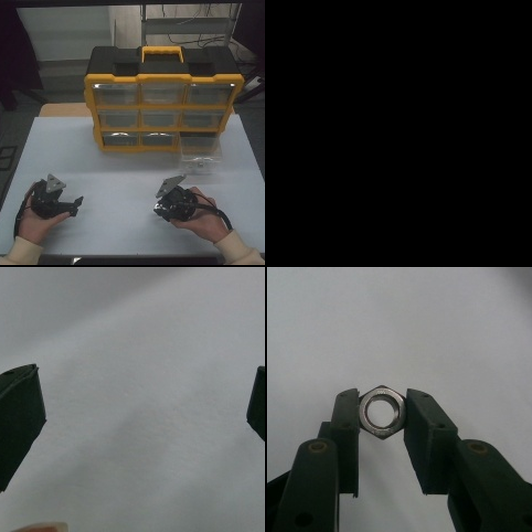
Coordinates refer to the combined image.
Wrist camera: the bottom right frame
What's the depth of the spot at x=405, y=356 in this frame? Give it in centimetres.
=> roughly 15.7 cm
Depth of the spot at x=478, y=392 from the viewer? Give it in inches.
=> roughly 6.3 in
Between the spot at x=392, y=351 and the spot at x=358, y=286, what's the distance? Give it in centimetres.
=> roughly 5.4 cm
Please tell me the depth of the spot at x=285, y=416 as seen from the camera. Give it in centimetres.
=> roughly 13.5 cm
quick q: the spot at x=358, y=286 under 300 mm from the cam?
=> yes
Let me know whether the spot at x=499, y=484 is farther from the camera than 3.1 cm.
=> yes
